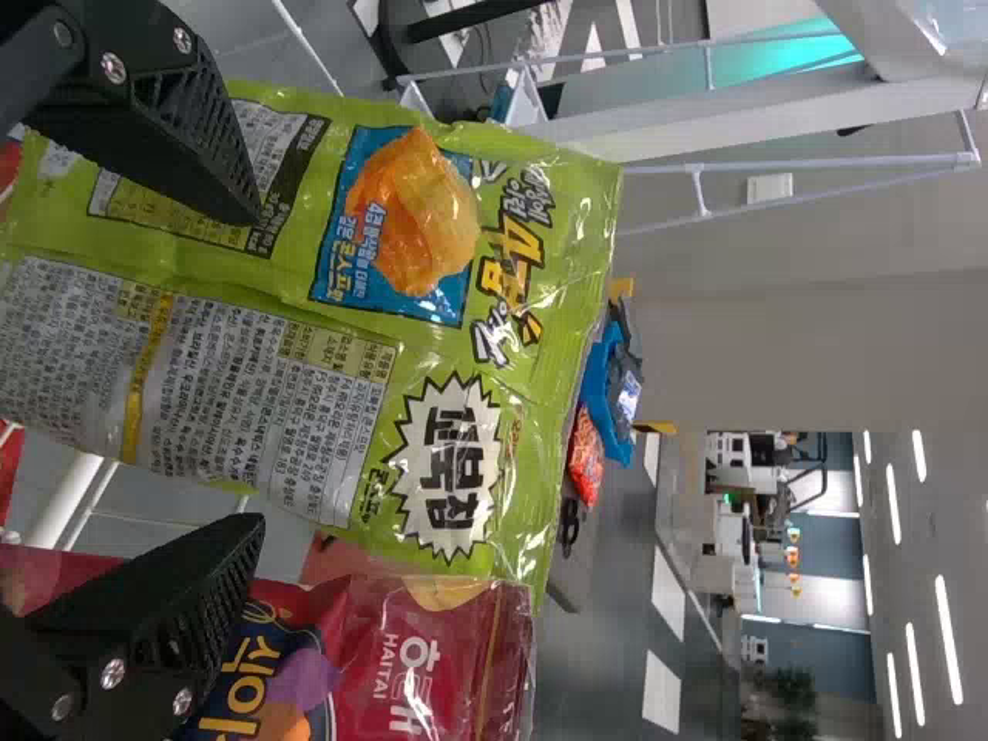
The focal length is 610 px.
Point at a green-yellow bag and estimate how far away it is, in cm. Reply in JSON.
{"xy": [272, 358], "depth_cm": 18.4}
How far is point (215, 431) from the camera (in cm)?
18.3
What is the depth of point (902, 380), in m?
1.688
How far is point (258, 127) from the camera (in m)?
0.203
